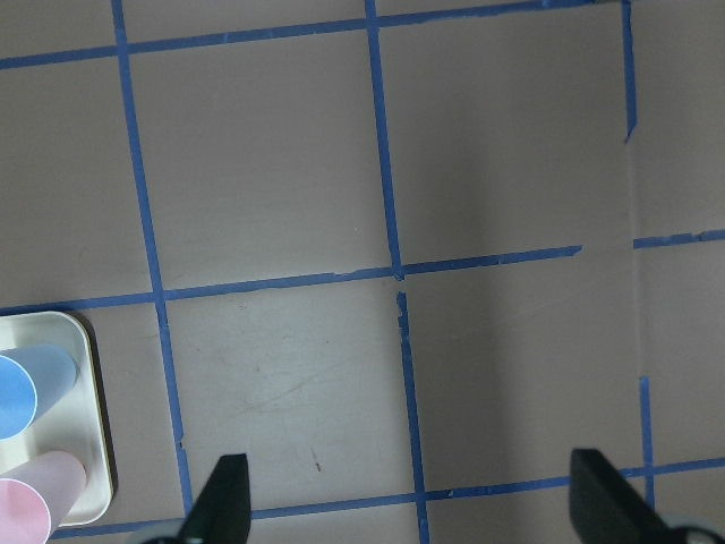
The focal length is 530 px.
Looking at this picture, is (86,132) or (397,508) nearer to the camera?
(86,132)

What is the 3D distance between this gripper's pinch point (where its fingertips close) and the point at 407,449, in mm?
404

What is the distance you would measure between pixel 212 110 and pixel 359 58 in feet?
0.492

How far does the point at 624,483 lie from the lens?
0.406 feet

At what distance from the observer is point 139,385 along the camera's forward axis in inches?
20.97

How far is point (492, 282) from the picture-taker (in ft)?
1.728

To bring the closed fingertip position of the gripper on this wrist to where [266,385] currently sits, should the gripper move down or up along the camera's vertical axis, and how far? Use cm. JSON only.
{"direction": "down", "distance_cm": 5.6}

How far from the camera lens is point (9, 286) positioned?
52.0cm

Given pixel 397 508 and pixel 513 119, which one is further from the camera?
pixel 397 508

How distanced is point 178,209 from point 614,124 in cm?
43.4

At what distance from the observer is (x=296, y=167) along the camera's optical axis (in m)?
0.512

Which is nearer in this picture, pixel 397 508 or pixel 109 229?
pixel 109 229

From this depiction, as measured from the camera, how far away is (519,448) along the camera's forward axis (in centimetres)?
54.5

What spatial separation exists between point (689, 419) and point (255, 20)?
0.592 m

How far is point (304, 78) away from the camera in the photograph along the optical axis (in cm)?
50.4

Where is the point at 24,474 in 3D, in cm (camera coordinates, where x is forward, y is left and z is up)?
(47.1, 30.7, -18.0)

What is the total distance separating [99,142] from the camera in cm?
50.7

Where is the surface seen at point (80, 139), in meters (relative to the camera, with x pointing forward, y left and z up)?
(0.507, 0.275, 0.130)

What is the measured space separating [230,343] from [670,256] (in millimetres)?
450

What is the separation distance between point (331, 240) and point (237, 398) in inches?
7.37

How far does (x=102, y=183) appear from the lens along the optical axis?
0.511 metres

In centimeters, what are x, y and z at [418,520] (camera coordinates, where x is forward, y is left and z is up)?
(55.1, -5.5, -25.9)

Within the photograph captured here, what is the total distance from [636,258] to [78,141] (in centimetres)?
56.0

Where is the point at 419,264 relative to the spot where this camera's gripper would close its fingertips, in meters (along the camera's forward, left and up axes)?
(0.364, -0.041, 0.067)

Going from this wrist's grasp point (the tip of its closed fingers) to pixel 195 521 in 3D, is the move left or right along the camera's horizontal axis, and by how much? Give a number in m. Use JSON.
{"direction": "left", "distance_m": 0.049}
